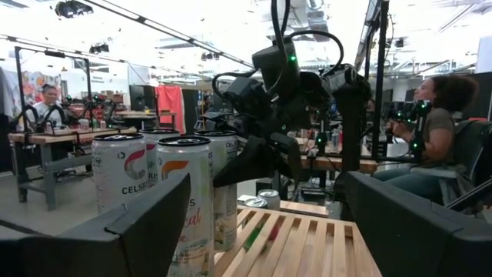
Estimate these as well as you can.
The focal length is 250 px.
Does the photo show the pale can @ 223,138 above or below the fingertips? above
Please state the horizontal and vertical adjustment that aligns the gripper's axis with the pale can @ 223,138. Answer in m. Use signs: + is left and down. 0.039, 0.041
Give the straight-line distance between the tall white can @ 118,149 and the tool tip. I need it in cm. 21.3
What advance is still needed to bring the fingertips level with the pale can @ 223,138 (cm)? 17.7
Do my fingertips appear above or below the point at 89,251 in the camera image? above
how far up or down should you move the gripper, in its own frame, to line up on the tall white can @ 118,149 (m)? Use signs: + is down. 0.044
